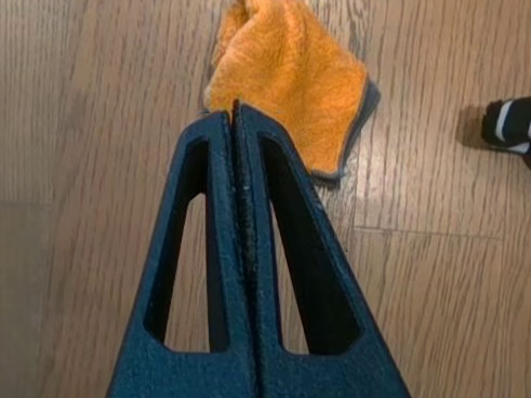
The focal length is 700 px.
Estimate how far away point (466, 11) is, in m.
0.594
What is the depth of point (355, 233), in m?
0.585
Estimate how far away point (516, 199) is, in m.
0.585
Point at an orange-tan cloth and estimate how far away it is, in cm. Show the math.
Pixel: (286, 71)
Edge pixels: (219, 33), (357, 117)
Span in pixels = √((357 - 219)² + (117 - 33)²) = 162 px
Actual span ≈ 13.3 cm
Distance = focal length · actual span / span in pixels = 700 · 13.3 / 162 = 57.5 cm
